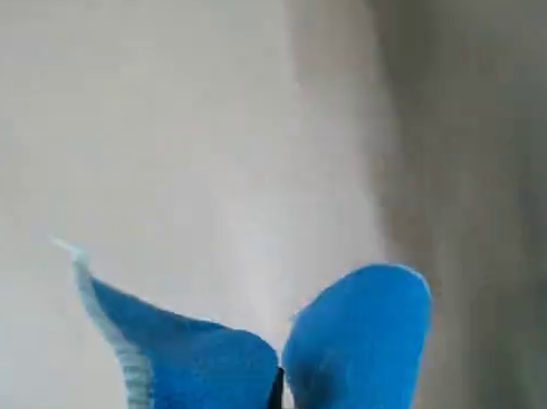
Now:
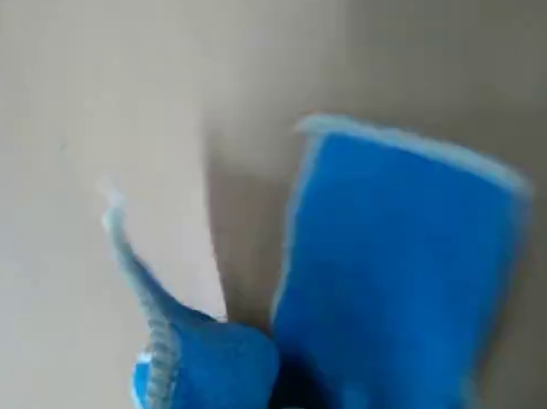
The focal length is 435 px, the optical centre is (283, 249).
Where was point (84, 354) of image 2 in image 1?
[118, 245]
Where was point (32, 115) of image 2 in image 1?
[86, 141]
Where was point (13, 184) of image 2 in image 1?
[80, 171]
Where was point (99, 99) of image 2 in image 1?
[113, 130]
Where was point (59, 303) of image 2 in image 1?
[105, 222]
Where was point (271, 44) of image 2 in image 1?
[173, 100]
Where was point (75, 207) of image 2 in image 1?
[107, 177]
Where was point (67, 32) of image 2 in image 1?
[97, 106]
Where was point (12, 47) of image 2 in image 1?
[76, 115]
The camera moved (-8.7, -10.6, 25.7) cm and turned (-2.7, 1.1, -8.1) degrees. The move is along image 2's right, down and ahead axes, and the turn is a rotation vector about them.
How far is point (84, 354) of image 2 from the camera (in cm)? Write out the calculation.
In image 1: (118, 245)
Lens distortion: small
Without the rotation = (118, 245) rotated by (2.7, -1.1, 8.1) degrees = (112, 200)
Shift in y = 200 - 354 = -154 px
Pixels from centre = 200 - 249 = -49 px
Depth = (focal length * move down - pixels from centre * move ahead) / shift = (435 * (-10.6) - (-49) * 25.7) / (-154) = (-4611 - (-1259.3)) / (-154) = -3351.7 / (-154) = 21.8 cm
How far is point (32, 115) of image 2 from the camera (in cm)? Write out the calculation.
In image 1: (86, 141)
Lens distortion: small
Without the rotation = (86, 141) rotated by (2.7, -1.1, 8.1) degrees = (92, 90)
Shift in x = 92 - 32 = 60 px
Pixels from centre = 92 - 283 = -191 px
Depth = (focal length * move right - pixels from centre * move ahead) / shift = (435 * (-8.7) - (-191) * 25.7) / 60 = (-3784.5 - (-4908.7)) / 60 = 1124.2 / 60 = 18.7 cm
